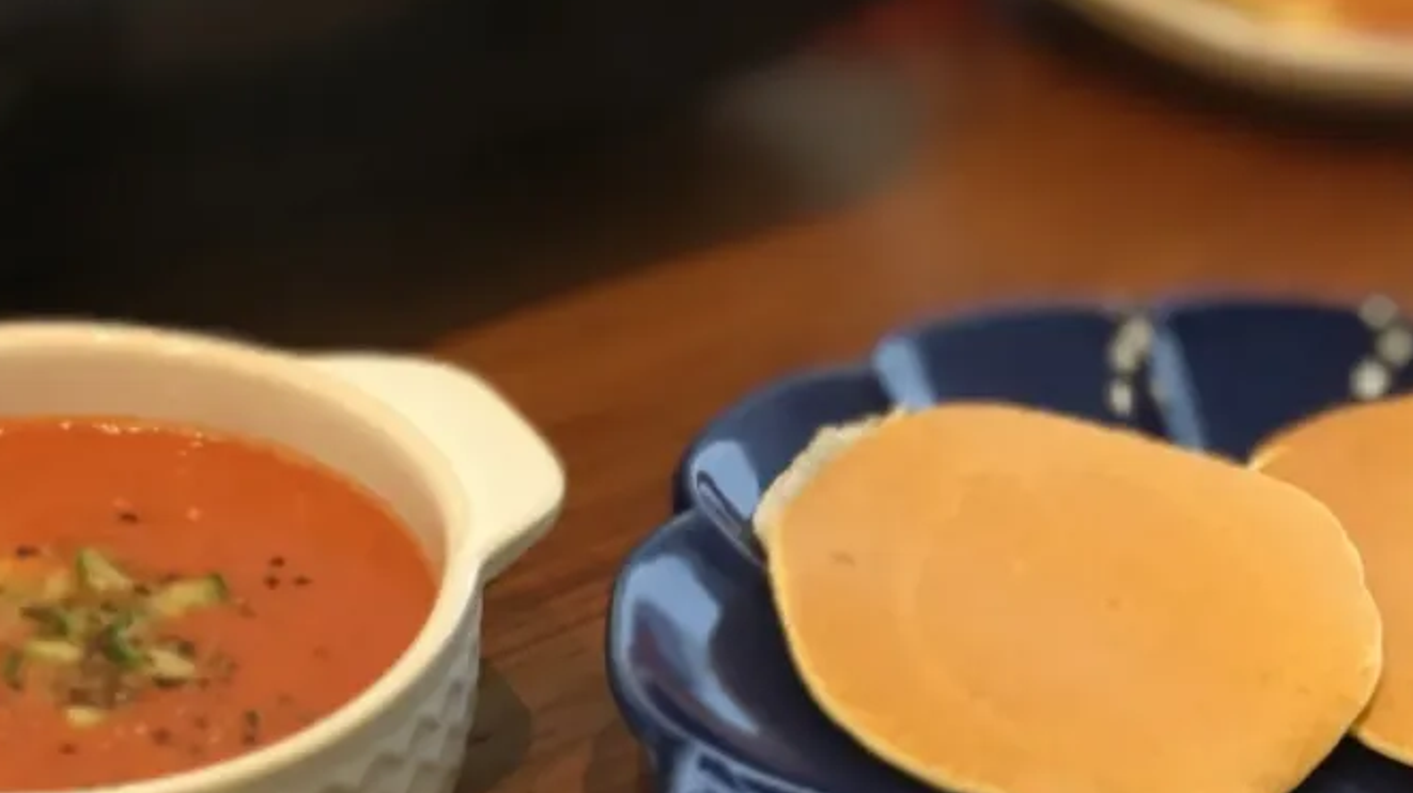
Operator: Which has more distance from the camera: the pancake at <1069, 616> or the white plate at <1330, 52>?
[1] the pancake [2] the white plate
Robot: 2
